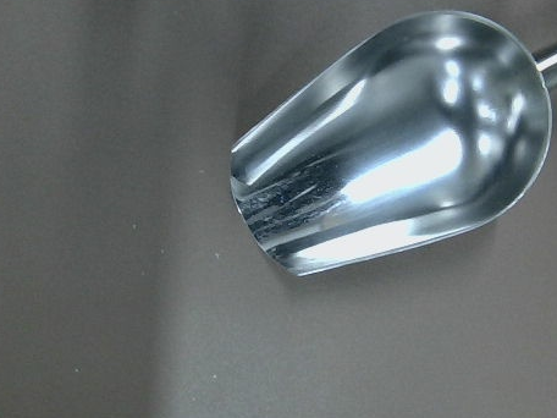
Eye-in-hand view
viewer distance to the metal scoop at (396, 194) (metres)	0.265
